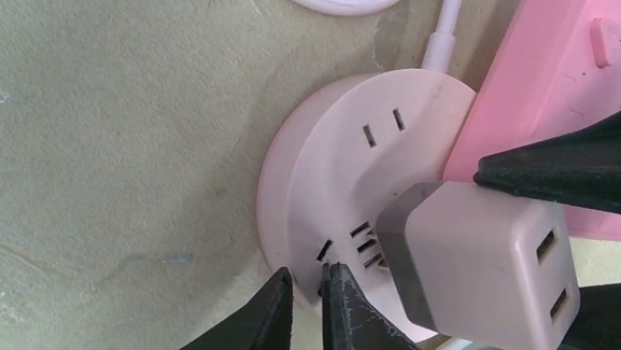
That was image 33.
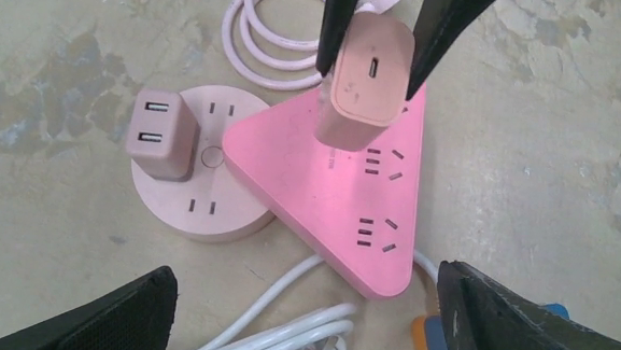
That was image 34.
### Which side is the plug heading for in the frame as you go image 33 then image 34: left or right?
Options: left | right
left

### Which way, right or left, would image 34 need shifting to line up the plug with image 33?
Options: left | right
right

